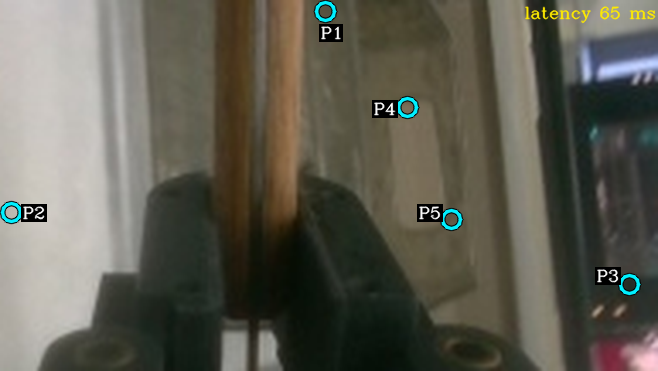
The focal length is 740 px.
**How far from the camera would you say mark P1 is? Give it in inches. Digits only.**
9.2

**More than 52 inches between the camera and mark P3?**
yep

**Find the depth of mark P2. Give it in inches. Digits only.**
7.2

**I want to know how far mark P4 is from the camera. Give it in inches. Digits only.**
19.2

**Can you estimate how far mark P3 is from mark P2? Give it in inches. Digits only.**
67.7

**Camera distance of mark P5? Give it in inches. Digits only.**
18.7

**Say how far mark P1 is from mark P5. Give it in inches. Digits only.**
10.3

